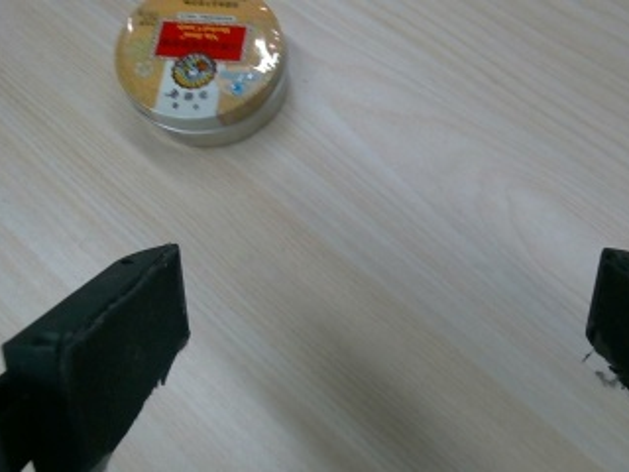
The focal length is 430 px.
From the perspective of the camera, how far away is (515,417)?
0.500ft

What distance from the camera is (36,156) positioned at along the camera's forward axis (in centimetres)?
19.6

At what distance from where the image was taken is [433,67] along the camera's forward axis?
0.199 metres

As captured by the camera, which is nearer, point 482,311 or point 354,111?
point 482,311

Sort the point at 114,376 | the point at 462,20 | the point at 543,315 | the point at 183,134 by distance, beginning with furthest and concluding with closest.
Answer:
the point at 462,20, the point at 183,134, the point at 543,315, the point at 114,376

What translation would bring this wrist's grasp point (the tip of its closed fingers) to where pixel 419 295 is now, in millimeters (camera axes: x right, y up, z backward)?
(25, -17, -56)

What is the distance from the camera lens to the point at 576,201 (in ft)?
0.575

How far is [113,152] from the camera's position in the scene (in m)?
0.194

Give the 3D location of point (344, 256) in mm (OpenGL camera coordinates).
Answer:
(13, -8, -174)

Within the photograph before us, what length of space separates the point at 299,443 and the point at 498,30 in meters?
0.207

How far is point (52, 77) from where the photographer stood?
0.684ft

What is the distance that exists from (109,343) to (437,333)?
12.6 centimetres

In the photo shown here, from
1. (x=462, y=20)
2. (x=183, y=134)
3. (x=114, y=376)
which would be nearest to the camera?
(x=114, y=376)

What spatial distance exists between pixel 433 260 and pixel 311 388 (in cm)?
6.9

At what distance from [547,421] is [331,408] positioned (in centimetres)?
8.0

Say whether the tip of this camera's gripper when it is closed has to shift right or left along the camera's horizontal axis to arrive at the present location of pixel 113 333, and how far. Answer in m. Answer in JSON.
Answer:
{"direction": "left", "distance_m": 0.049}

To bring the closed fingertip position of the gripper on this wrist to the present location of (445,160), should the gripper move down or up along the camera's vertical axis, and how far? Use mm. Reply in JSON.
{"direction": "up", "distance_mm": 40}

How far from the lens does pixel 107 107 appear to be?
202 mm

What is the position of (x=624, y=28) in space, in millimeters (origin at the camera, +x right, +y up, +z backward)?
(155, 104, -200)

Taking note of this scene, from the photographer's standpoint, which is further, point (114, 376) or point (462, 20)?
point (462, 20)

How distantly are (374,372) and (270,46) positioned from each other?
139 mm

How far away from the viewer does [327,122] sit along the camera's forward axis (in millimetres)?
193

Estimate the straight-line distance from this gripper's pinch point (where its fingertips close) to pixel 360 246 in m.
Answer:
0.064

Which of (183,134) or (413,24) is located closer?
(183,134)

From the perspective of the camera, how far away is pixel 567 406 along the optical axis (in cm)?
15.2

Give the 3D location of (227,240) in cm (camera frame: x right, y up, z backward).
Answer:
(-3.5, -0.2, -17.9)
